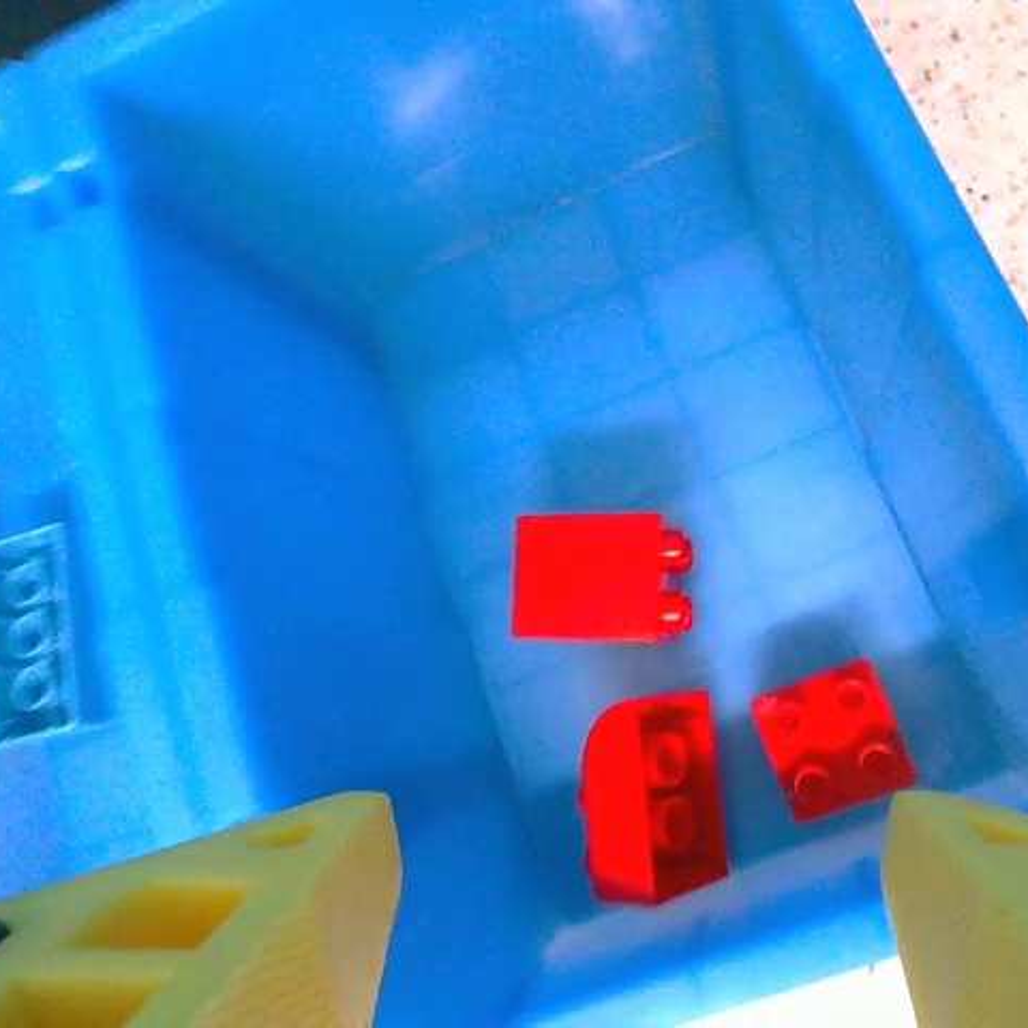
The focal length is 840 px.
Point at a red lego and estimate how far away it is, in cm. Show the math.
Location: (829, 729)
Edges: (810, 677), (856, 804)
Size in the image = √((856 - 810)² + (804 - 677)²) = 135 px
Actual size ≈ 3.2 cm
Depth = focal length · actual size / size in the image = 840 · 3.2 / 135 = 19.9 cm
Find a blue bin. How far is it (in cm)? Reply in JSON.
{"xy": [335, 288], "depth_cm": 25.7}
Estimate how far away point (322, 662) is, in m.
0.170
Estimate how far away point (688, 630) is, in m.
0.236
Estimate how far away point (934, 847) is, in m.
0.079
